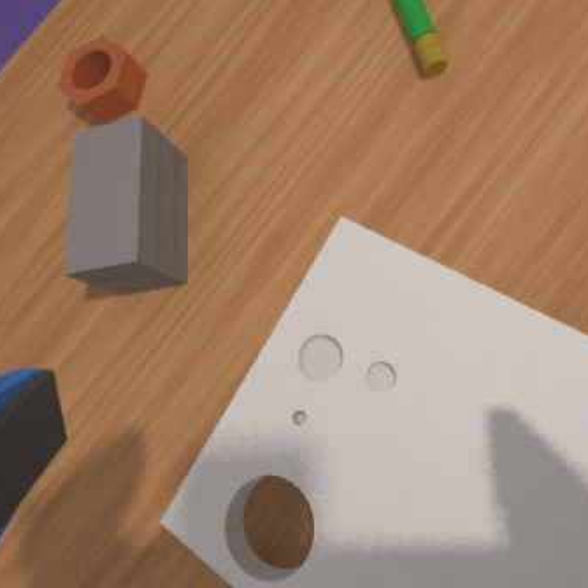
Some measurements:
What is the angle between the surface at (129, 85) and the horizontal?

Roughly 90°

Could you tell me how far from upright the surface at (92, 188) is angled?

Roughly 90°

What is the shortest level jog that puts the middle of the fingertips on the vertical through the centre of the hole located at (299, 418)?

Roughly 30 mm

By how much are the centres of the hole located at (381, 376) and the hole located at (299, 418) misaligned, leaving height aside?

Roughly 29 mm

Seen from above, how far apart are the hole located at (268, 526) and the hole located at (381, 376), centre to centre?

Roughly 57 mm

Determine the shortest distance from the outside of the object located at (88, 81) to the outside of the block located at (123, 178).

Roughly 29 mm

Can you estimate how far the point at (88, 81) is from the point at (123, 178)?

Roughly 88 mm

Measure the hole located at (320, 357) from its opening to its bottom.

Roughly 5 mm

